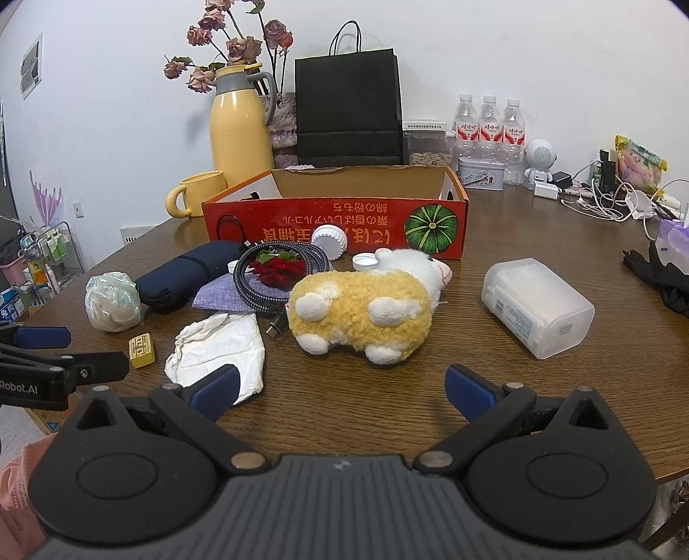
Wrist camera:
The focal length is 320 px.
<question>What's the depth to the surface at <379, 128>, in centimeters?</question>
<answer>66.9 cm</answer>
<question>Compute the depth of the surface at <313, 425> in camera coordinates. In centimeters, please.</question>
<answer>18.0 cm</answer>
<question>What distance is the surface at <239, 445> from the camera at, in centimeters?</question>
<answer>6.1 cm</answer>
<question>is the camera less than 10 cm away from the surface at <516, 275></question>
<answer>no</answer>
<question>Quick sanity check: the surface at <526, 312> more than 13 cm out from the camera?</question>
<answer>yes</answer>
